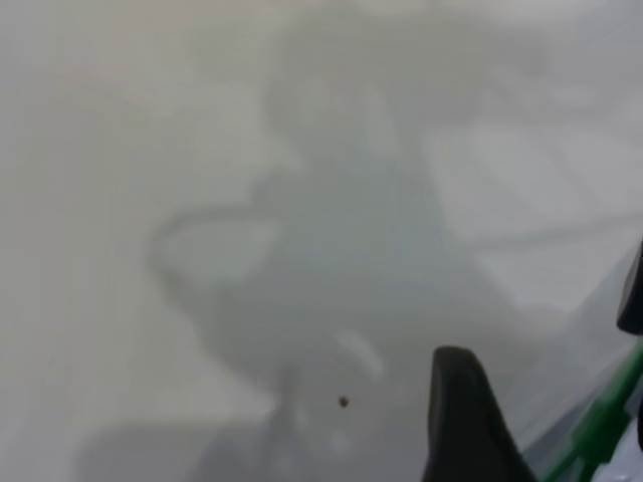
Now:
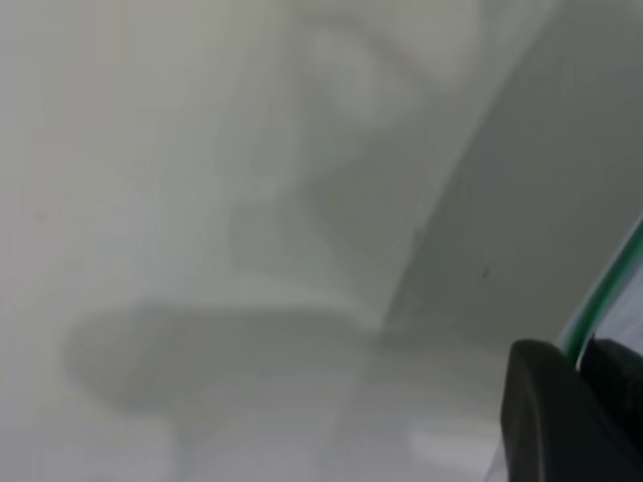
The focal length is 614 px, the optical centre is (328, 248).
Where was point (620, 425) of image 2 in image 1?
on the gripper
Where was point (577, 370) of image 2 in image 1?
on the gripper
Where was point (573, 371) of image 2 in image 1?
on the gripper
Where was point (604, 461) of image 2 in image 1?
on the gripper
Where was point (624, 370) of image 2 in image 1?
on the gripper
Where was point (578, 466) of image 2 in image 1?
on the gripper
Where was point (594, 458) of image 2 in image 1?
on the gripper
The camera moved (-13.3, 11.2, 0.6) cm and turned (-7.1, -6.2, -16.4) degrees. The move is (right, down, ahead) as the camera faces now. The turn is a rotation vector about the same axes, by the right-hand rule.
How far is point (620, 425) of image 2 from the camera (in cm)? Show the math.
Same point in image 1: it moves with the camera, so can't triangulate
Estimated depth ≈ 9.7 cm
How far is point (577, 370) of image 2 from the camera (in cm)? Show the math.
Same point in image 1: it moves with the camera, so can't triangulate
Estimated depth ≈ 11.1 cm
